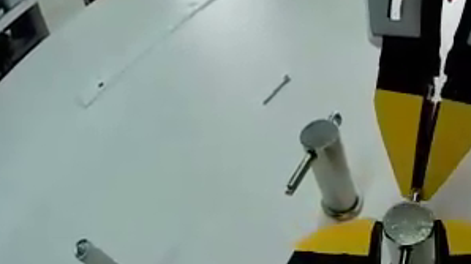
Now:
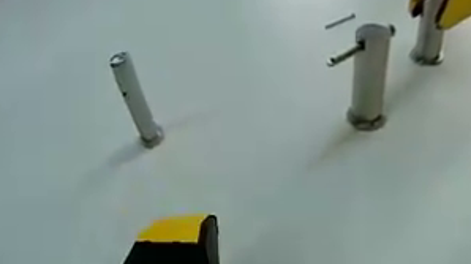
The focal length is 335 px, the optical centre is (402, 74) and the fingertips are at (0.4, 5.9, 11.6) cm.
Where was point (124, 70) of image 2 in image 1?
[94, 259]
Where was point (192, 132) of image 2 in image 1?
out of view
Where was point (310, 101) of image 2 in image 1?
[274, 200]
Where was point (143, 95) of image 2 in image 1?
out of view
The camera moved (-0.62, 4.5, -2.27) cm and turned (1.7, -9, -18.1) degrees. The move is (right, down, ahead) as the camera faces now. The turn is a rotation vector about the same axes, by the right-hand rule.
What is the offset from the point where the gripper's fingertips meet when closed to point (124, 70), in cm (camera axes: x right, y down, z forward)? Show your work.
Match in image 1: (94, 259)
Lens distortion: too large to triangulate
Estimated depth ≈ 13.7 cm
Right of the camera ≈ -15.3 cm
Down from the camera ≈ -0.2 cm
From the fingertips = (right, down, depth) − fingertips = (-15.3, -0.2, 13.7) − (0.4, 5.9, 11.6) = (-15.7, -6.1, 2.1) cm
Between the fingers? no
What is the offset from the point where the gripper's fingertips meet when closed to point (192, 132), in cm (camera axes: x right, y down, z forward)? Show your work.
Match in image 1: out of view, so can't triangulate
Estimated depth ≈ 18.5 cm
Right of the camera ≈ -13.8 cm
Down from the camera ≈ 3.7 cm
From the fingertips = (right, down, depth) − fingertips = (-13.8, 3.7, 18.5) − (0.4, 5.9, 11.6) = (-14.2, -2.2, 6.9) cm
Between the fingers? no
